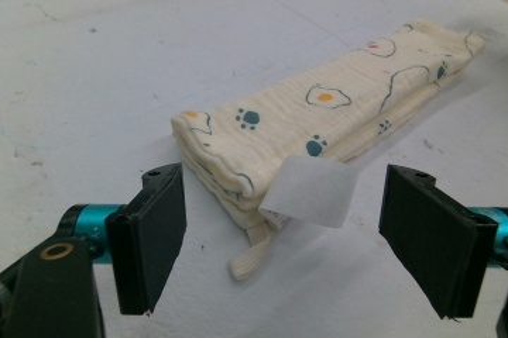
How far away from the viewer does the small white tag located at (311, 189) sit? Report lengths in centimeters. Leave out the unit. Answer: 13.7
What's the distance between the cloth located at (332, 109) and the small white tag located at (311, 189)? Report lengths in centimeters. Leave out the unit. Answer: 7.8
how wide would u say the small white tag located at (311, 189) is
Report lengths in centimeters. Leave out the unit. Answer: 3.8
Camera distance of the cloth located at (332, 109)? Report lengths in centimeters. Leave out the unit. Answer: 19.4
